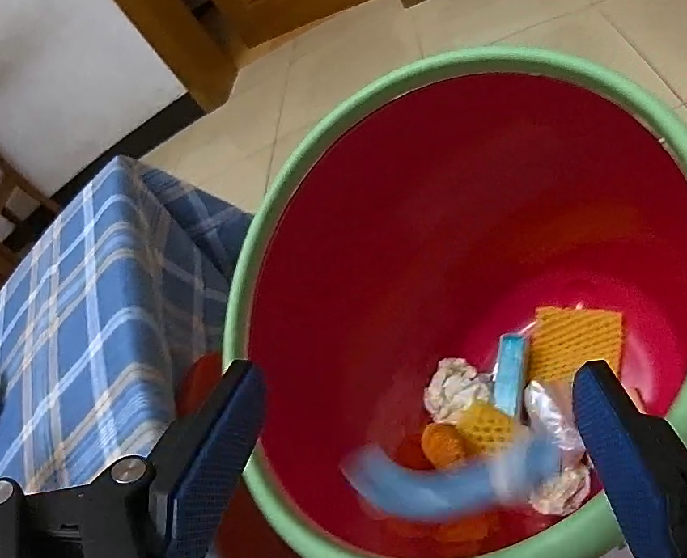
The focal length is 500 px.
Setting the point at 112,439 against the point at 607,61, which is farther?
the point at 607,61

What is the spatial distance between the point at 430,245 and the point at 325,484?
0.575ft

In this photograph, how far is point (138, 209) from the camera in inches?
14.76

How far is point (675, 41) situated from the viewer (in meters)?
0.839

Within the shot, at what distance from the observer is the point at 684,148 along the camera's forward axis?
14.1 cm

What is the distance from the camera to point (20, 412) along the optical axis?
28.0 centimetres

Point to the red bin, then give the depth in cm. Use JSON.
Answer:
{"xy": [483, 71], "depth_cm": 22.4}

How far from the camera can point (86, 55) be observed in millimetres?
1656

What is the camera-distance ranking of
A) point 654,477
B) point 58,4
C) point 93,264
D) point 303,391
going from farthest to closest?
1. point 58,4
2. point 93,264
3. point 303,391
4. point 654,477

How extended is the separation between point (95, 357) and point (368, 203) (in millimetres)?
185

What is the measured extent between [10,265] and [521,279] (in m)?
1.957

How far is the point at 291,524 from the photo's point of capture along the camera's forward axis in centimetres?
17.9

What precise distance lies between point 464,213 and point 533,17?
3.749ft

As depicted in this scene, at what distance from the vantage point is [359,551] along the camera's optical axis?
6.26 inches

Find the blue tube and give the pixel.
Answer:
(444, 481)

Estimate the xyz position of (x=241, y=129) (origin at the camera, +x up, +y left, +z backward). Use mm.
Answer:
(499, 359, -1636)

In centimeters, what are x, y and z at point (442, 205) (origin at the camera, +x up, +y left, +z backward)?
(4.7, -6.3, -31.6)

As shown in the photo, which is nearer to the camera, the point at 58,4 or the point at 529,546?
the point at 529,546

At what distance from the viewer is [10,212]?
2.244 metres
